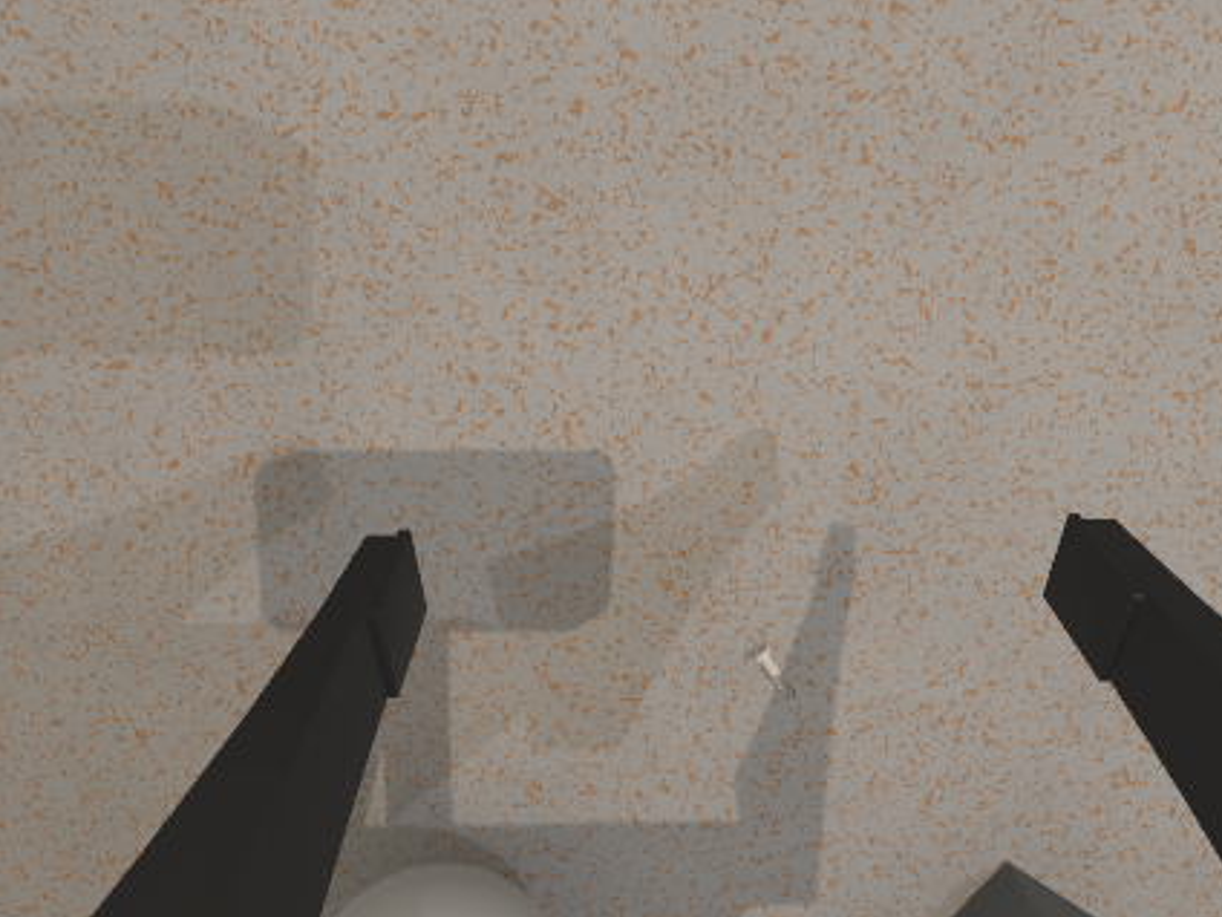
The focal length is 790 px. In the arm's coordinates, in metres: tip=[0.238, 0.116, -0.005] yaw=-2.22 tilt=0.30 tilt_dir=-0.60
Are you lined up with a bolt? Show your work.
Bolt: pixel (773, 670)
Spot straight below the gripper: (703, 443)
Offset right in the image ≈ 0.018 m
Offset up in the image ≈ -0.058 m
Image right, in the arm's axes = (cos(yaw), sin(yaw)) = (cos(-2.22), sin(-2.22)) = (-0.605, -0.797)
Image up, in the arm's axes = (-sin(yaw), cos(yaw)) = (0.797, -0.605)
Move = offset right * image right + offset up * image up = 0.018 * (-0.605, -0.797) + (-0.058) * (0.797, -0.605) = (-0.057, 0.021) m
New position = tip + move = (0.238, 0.116) + (-0.057, 0.021) = (0.181, 0.137) m
Distance to move = sqrt((-0.057)^2 + 0.021^2) = 0.061 m
Lined up (within 0.02 m)? 0.061 >= 0.02, so no
